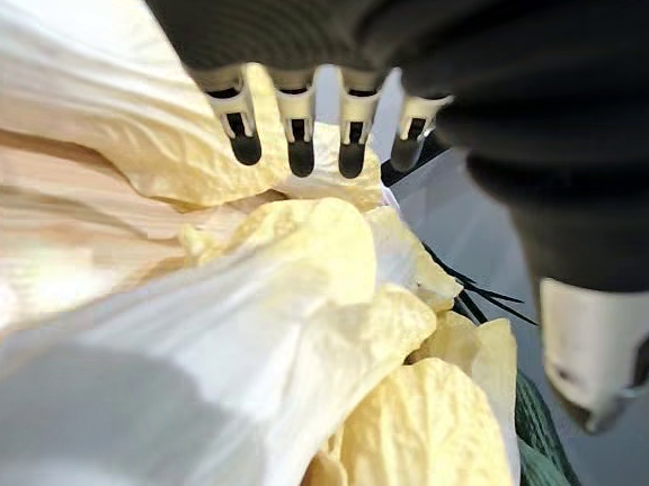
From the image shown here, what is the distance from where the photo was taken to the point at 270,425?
11.0 cm

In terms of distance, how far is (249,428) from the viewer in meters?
0.108

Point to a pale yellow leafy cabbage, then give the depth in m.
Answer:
[307, 342], 0.130 m

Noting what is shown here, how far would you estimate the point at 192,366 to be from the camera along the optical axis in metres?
0.113

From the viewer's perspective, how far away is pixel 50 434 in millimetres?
94

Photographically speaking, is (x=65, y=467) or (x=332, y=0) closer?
(x=332, y=0)

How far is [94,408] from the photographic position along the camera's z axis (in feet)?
0.329

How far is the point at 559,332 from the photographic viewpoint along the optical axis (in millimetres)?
74

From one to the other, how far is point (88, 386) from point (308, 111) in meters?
0.129

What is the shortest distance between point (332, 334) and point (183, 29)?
0.354 feet

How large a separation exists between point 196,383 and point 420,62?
11.0 centimetres

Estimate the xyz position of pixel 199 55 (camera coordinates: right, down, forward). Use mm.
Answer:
(-30, -45, 84)

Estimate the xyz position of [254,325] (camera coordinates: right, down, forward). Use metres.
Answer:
(-0.026, 0.031, 0.128)

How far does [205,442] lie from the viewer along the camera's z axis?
0.102 metres

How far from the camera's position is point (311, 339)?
13.2 centimetres

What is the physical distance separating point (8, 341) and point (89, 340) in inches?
1.71

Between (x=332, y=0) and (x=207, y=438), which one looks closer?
(x=332, y=0)

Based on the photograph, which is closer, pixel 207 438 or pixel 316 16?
pixel 316 16
